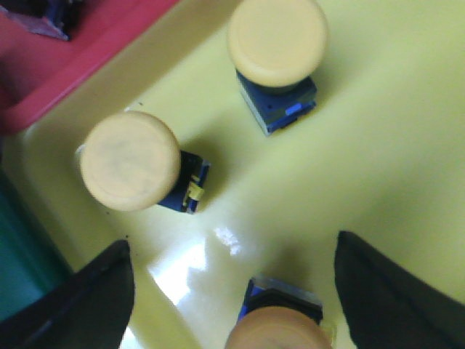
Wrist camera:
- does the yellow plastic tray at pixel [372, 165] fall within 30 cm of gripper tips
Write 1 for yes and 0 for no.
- 1
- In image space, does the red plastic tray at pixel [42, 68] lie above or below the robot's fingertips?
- above
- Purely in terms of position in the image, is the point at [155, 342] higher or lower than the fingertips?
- lower
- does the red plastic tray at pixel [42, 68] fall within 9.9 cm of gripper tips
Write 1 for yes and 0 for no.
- 0
